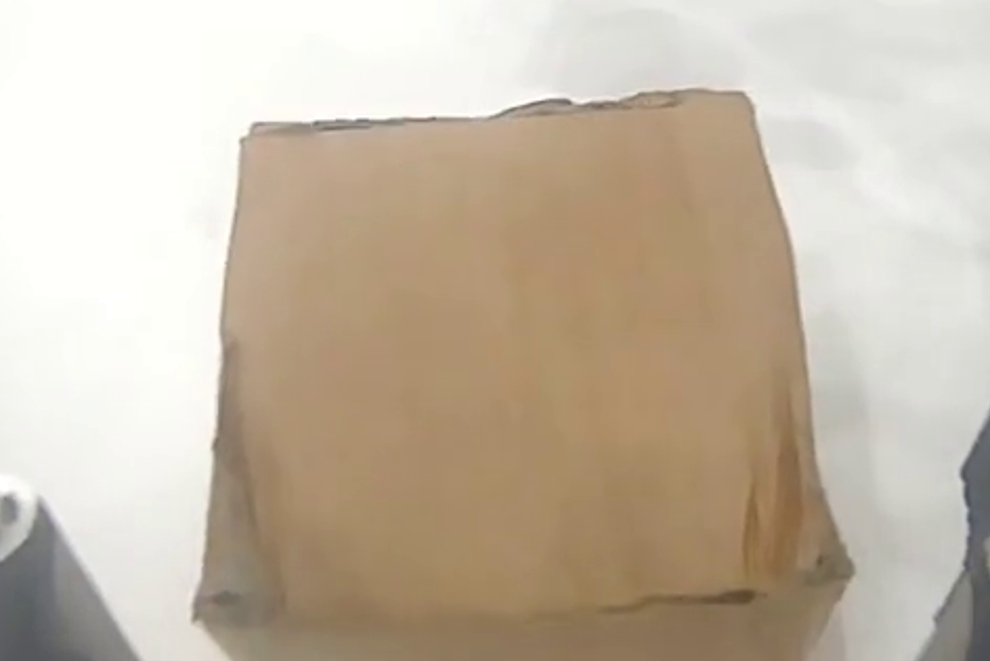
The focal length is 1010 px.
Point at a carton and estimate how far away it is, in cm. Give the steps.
Position in the image: (508, 391)
Endpoints: (213, 465), (813, 416)
Size in pixels = √((813 − 213)² + (465 − 416)²) = 602 px
Physical size ≈ 7.6 cm
Depth = focal length × physical size ÷ size in pixels = 1010 × 7.6 ÷ 602 = 12.8 cm
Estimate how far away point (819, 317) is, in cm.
23.2
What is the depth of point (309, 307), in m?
0.137
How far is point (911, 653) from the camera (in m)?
0.185
